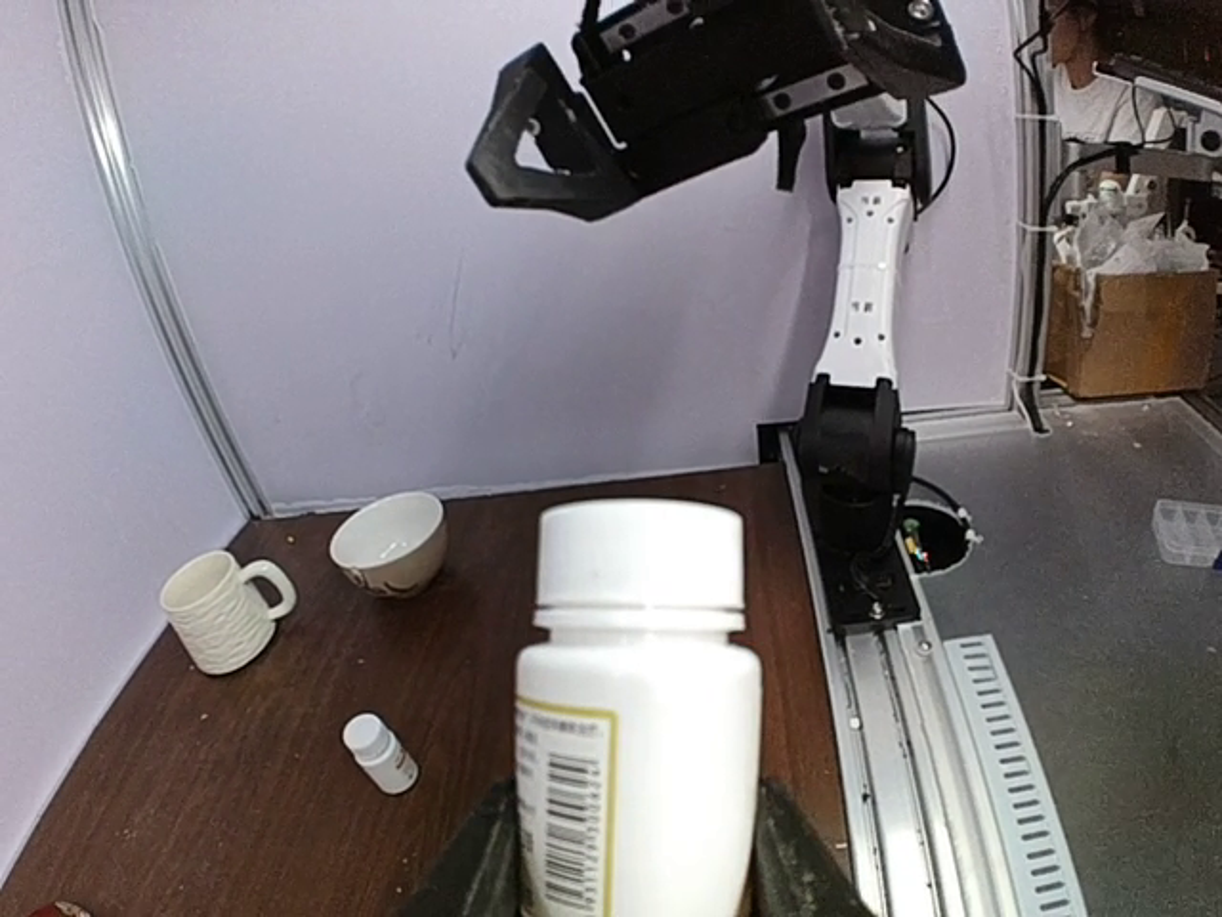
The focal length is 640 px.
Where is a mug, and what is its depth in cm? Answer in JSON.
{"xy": [218, 612], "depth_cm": 50.4}
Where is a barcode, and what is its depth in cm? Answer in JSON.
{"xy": [575, 788], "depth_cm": 6.8}
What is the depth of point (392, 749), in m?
0.386
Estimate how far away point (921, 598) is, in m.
0.460
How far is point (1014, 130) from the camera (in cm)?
49.9
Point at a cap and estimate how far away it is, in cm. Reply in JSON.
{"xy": [608, 553], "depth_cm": 7.4}
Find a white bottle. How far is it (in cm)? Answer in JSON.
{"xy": [638, 702], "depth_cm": 6.9}
